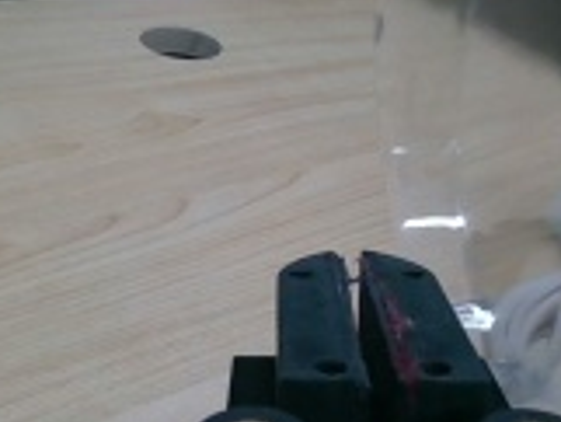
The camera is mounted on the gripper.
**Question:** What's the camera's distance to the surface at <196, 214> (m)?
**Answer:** 0.319 meters

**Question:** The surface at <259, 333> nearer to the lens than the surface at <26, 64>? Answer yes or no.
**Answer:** yes

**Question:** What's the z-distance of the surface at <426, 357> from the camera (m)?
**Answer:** 0.080 meters

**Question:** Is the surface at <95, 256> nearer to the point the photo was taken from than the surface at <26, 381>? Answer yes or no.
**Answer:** no

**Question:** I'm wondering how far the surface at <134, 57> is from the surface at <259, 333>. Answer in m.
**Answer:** 0.229 meters

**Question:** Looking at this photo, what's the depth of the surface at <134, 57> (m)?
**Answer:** 0.437 meters

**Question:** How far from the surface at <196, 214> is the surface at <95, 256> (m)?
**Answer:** 0.052 meters

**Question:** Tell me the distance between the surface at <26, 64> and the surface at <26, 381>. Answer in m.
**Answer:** 0.225 meters

